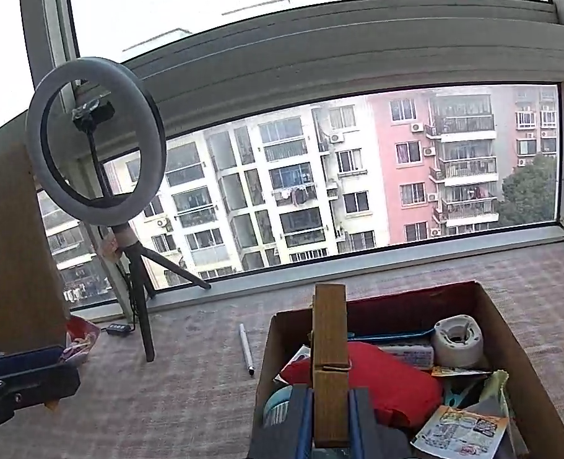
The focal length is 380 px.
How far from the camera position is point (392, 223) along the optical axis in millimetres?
669

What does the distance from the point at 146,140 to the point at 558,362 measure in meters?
0.575

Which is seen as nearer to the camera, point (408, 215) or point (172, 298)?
point (408, 215)

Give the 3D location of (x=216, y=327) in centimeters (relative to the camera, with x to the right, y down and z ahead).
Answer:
(-11.1, 16.0, 61.6)

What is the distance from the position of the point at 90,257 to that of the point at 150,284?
15.9 centimetres

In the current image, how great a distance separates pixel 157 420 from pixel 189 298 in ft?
0.939

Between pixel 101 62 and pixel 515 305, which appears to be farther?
pixel 515 305

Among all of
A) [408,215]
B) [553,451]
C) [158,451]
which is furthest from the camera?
[408,215]

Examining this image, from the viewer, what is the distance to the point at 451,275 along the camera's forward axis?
588 millimetres

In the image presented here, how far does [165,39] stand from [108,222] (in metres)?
0.324

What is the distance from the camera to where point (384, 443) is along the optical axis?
0.083 m

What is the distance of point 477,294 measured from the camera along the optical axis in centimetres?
40.3

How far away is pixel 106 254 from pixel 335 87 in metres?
0.436

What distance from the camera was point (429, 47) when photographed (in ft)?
1.584

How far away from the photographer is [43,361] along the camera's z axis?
19.6 cm

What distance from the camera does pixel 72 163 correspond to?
59.3 cm

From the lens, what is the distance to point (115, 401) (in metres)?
0.496

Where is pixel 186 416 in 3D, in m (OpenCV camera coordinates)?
(-0.130, 0.233, 0.438)

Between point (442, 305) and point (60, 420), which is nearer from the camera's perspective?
point (442, 305)

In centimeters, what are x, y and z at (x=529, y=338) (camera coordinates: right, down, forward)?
(31.9, 13.2, 40.4)

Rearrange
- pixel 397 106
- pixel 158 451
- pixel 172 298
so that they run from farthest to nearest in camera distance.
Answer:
pixel 172 298 > pixel 397 106 > pixel 158 451

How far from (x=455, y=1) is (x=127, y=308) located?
79.9 centimetres

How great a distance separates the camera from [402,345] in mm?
373
